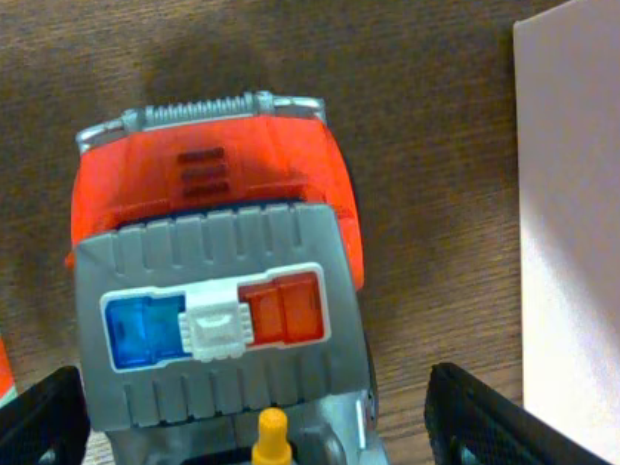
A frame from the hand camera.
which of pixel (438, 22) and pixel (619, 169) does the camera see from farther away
pixel (438, 22)
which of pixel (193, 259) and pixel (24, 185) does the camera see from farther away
pixel (24, 185)
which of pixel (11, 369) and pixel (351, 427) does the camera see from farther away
pixel (11, 369)
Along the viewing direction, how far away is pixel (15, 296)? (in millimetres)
127
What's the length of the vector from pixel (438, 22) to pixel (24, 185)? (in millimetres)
122
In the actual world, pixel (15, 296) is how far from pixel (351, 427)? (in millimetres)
105
